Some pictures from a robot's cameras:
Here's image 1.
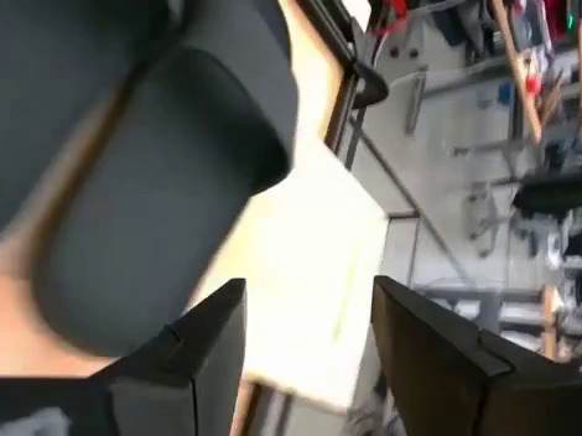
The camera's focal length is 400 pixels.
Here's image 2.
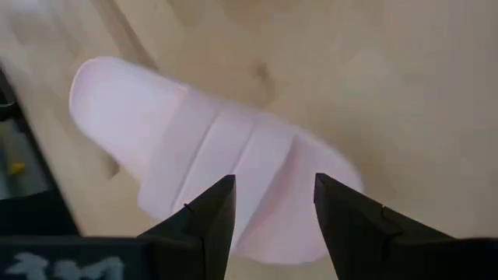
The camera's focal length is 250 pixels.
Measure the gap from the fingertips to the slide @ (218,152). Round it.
Roughly 5 cm.
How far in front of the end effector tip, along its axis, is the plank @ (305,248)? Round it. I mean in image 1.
Roughly 19 cm.
